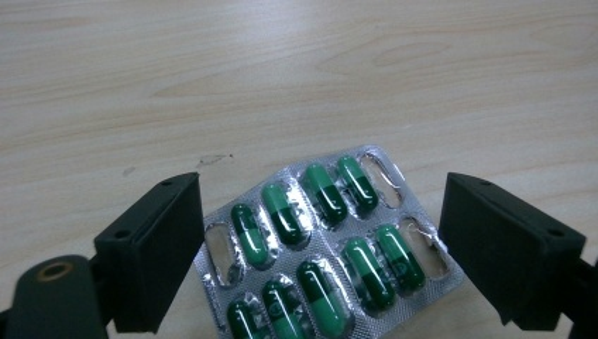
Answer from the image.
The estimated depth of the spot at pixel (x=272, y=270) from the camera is 9.1 cm.
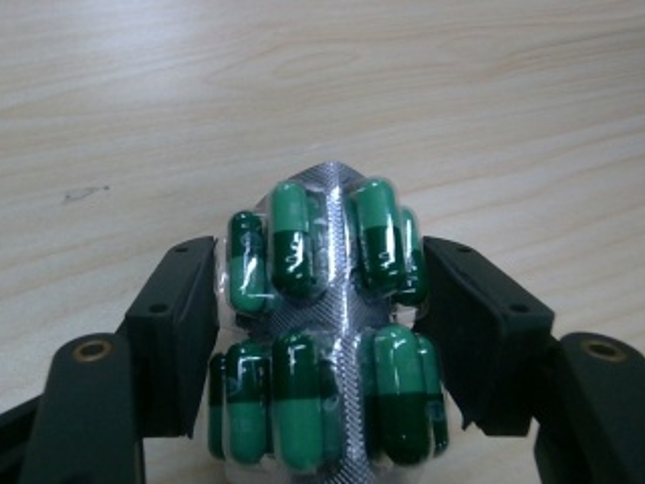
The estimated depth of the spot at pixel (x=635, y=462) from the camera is 5.1 cm.
